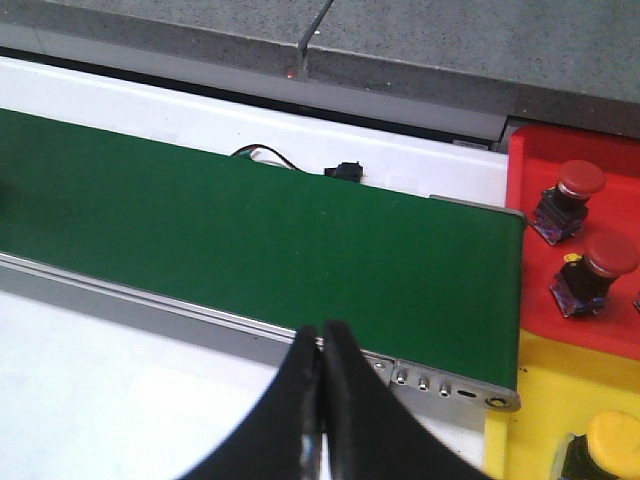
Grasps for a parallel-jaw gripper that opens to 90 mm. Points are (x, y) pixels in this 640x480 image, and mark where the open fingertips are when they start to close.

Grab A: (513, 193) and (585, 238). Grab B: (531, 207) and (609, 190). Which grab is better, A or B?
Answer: B

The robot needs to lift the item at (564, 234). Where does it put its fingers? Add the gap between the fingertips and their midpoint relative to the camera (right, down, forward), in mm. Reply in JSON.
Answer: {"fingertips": [[537, 182], [603, 211]], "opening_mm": 58, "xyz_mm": [223, -28, 437]}

